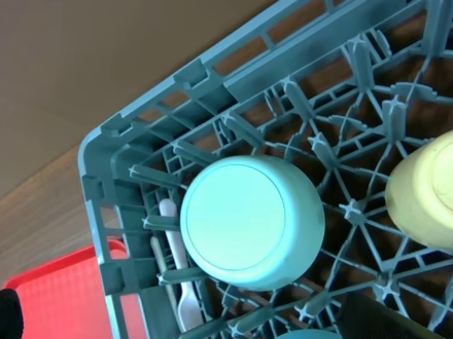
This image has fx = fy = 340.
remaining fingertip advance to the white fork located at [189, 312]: 187 millimeters
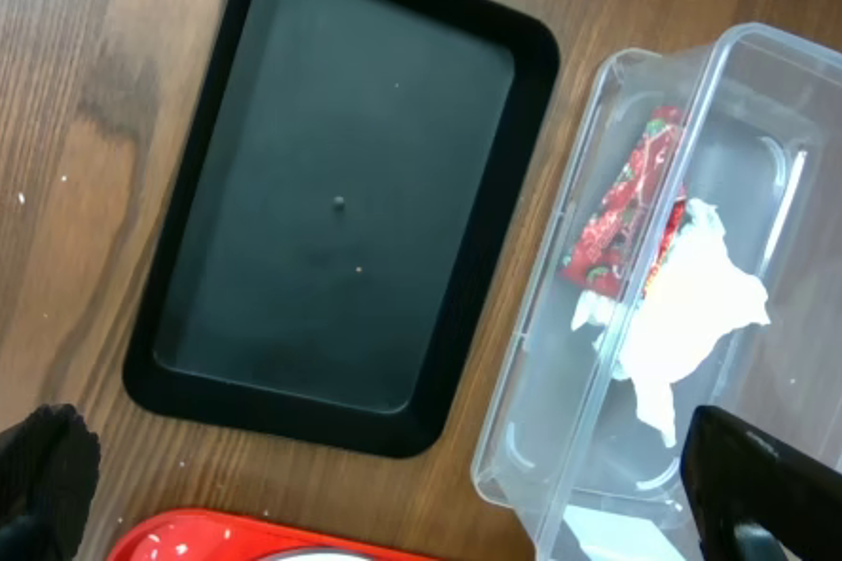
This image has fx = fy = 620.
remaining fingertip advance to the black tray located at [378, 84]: 302 millimeters
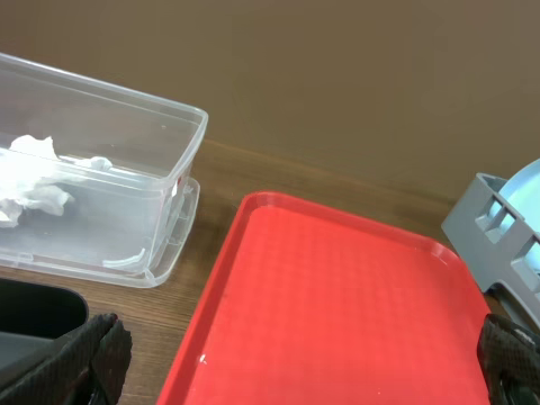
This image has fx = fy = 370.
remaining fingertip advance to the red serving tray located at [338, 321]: 187 millimeters
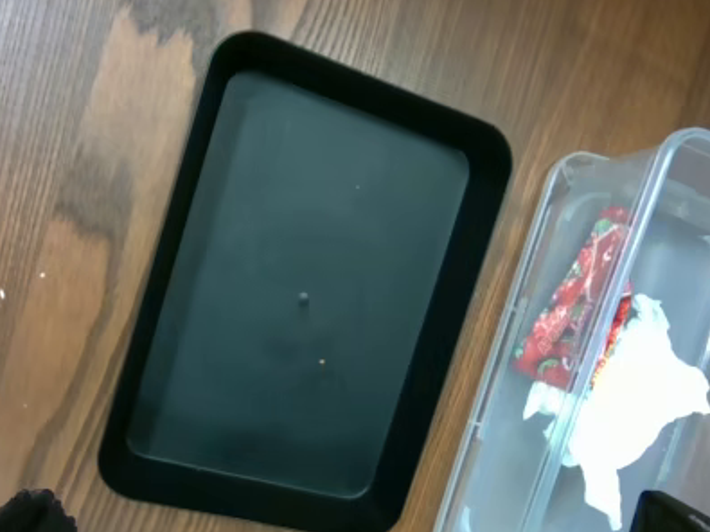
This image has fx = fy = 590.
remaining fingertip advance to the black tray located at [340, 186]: 302 millimeters
